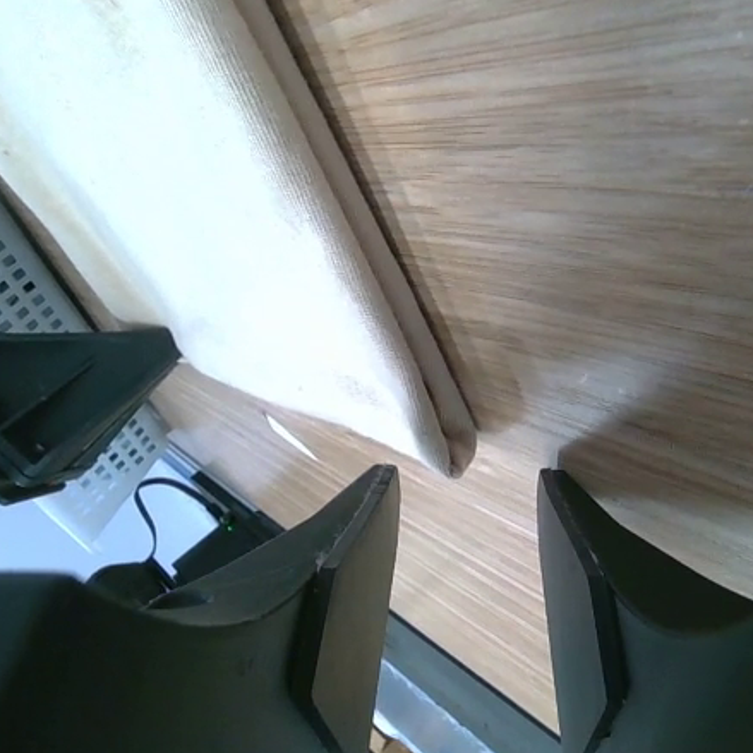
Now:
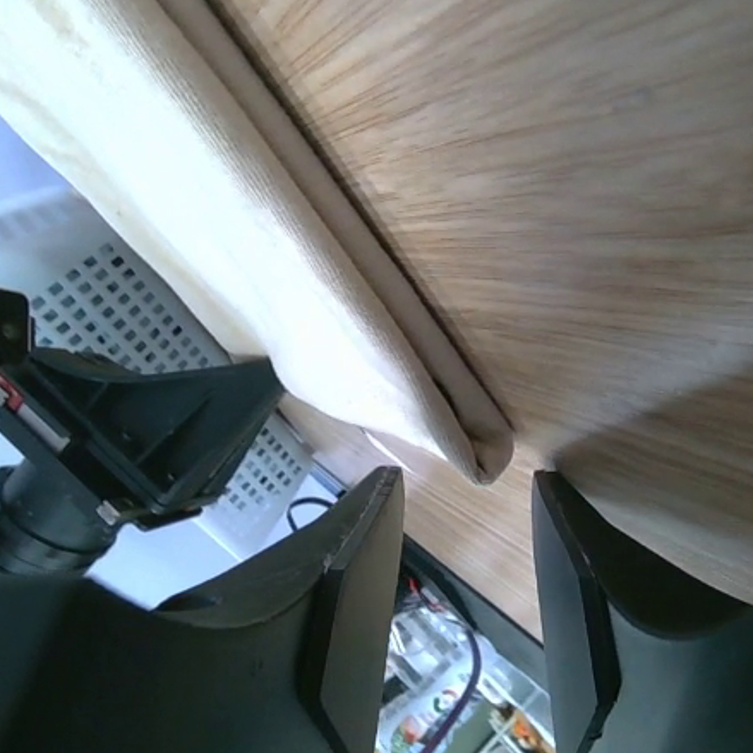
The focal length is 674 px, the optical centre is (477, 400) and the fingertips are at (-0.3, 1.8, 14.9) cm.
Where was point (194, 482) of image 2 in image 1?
[66, 455]
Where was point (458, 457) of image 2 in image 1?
[433, 453]
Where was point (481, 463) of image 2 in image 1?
[454, 461]
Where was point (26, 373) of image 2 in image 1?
out of view
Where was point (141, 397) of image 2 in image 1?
[7, 357]
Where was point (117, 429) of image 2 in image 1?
out of view
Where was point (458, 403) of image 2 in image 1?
[442, 403]
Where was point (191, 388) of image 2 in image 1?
[69, 353]
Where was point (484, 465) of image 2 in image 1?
[457, 462]
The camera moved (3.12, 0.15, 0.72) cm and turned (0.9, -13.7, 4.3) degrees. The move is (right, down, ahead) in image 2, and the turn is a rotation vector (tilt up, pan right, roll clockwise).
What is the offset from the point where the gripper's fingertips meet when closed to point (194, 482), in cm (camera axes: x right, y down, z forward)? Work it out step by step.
Same point in image 1: (66, 455)
Lens distortion: small
With the camera's turn undone = (66, 455) rotated by (-0.9, 13.7, -4.3) degrees = (267, 481)
Disparity in x = 267 - 194 = 73 px
Pixels from centre = 267 - 477 = -210 px
Depth = (focal length * move right - pixels from centre * move ahead) / disparity = (674 * 3.12 - (-210) * 0.72) / 73 = (2102.88 - (-151.2)) / 73 = 2254.08 / 73 = 30.9 cm
Right of the camera = (x - centre x) * depth / focal length = (194 - 477) * 30.9 / 674 = -13.0 cm
Down from the camera = (y - centre y) * depth / focal length = (482 - 400) * 30.9 / 674 = 3.8 cm
Offset = (right, down, depth) - fingertips = (-13.0, 3.8, 30.9) - (-0.3, 1.8, 14.9) = (-12.7, 2.0, 16.0) cm
Between the fingers? no
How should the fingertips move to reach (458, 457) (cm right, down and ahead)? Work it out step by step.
Same point in image 1: (433, 453)
Lens distortion: small
With the camera's turn undone = (433, 453) rotated by (-0.9, 13.7, -4.3) degrees = (600, 462)
Disparity in x = 600 - 458 = 142 px
Pixels from centre = 600 - 477 = 123 px
Depth = (focal length * move right - pixels from centre * move ahead) / disparity = (674 * 3.12 - 123 * 0.72) / 142 = (2102.88 - 88.56) / 142 = 2014.32 / 142 = 14.2 cm
Right of the camera = (x - centre x) * depth / focal length = (458 - 477) * 14.2 / 674 = -0.4 cm
Down from the camera = (y - centre y) * depth / focal length = (457 - 400) * 14.2 / 674 = 1.2 cm
Offset = (right, down, depth) - fingertips = (-0.4, 1.2, 14.2) - (-0.3, 1.8, 14.9) = (-0.1, -0.6, -0.7) cm
Between the fingers? yes
